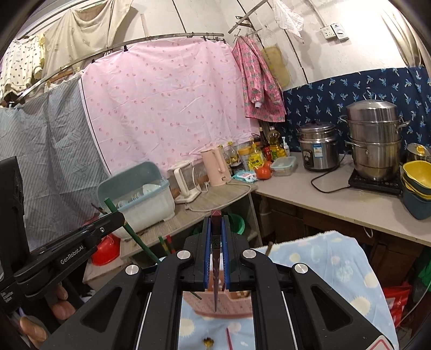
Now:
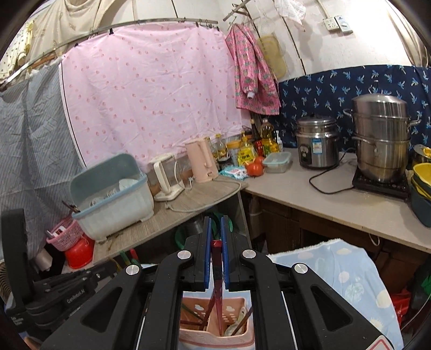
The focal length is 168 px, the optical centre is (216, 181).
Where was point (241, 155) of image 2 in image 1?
[251, 160]
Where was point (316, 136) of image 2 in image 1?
[317, 141]
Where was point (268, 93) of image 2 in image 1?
[274, 102]
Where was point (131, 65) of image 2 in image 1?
[148, 81]
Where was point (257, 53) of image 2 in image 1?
[261, 64]
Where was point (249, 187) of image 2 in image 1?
[258, 189]
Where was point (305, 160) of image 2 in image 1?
[308, 163]
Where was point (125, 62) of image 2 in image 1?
[142, 78]
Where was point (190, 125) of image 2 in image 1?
[204, 135]
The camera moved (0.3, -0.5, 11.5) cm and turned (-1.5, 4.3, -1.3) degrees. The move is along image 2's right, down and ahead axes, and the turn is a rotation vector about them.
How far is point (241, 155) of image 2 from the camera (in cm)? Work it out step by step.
Same point in image 1: (251, 160)
Lens distortion: small
Without the rotation = (251, 160) rotated by (1.5, -4.3, 1.3) degrees = (239, 156)
Parallax in x = 239 - 241 = -2 px, too small to triangulate
Depth ≈ 102.8 cm
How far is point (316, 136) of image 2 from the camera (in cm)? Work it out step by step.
Same point in image 1: (317, 141)
Lens distortion: too large to triangulate
Depth ≈ 68.4 cm
